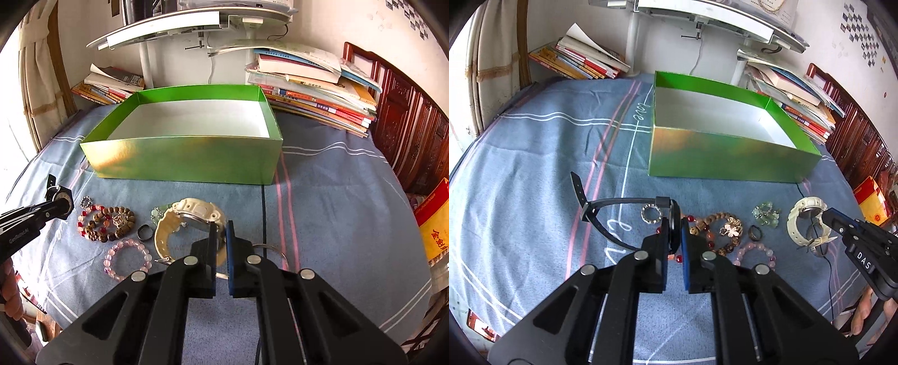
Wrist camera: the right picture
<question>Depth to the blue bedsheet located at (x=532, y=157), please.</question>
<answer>approximately 19.6 centimetres</answer>
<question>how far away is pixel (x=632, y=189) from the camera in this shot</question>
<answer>approximately 19.8 centimetres</answer>
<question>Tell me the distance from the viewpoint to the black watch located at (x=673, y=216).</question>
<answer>approximately 12.7 centimetres</answer>
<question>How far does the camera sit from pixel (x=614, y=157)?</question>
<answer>approximately 22.4 centimetres</answer>
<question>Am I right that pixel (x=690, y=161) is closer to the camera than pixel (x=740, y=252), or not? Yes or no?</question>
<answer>no</answer>
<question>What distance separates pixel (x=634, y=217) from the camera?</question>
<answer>approximately 17.5 centimetres</answer>
